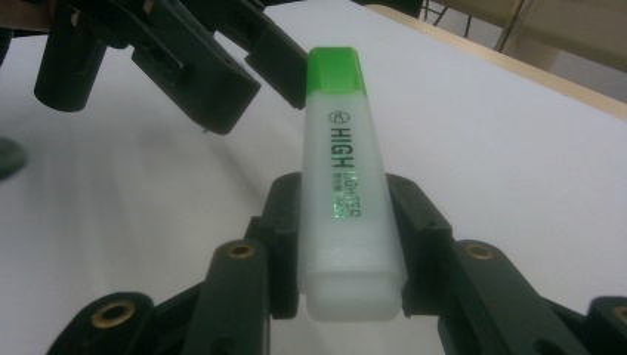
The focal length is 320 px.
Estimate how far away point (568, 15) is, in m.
1.254
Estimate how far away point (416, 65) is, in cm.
37.0
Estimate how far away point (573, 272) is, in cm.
18.2
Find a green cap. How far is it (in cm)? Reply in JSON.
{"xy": [333, 70], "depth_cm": 11.7}
